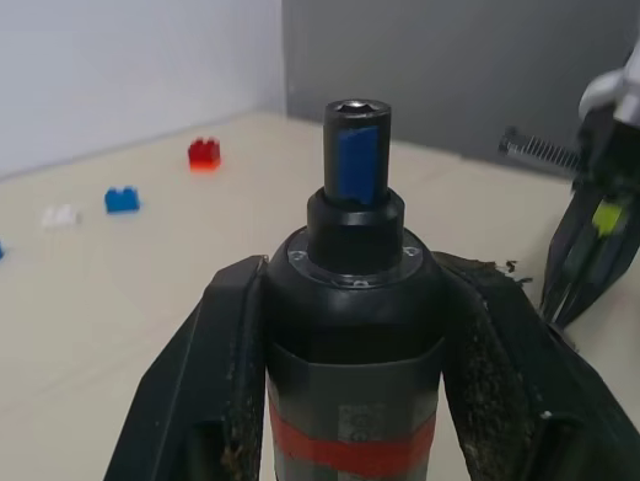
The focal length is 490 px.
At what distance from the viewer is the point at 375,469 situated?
3.42 inches

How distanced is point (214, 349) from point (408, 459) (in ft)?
0.147

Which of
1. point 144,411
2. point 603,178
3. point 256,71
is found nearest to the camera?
point 144,411

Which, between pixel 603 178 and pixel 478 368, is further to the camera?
pixel 603 178

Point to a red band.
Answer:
(355,455)

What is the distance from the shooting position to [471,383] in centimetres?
7.5

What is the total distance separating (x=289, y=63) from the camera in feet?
2.924

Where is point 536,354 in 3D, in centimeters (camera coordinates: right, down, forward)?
(2.8, 1.5, 6.5)

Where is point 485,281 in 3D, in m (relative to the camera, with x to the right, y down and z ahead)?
(0.026, 0.006, 0.078)

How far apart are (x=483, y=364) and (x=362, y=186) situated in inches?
1.24

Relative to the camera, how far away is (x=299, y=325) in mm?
78

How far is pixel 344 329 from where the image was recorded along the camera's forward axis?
7.6 cm

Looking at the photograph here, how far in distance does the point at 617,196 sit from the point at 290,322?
212 millimetres

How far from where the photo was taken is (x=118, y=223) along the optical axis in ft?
1.544

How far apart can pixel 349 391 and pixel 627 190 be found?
0.676 feet

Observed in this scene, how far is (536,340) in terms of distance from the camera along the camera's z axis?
67 millimetres

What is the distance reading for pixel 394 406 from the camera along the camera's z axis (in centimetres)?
8.2
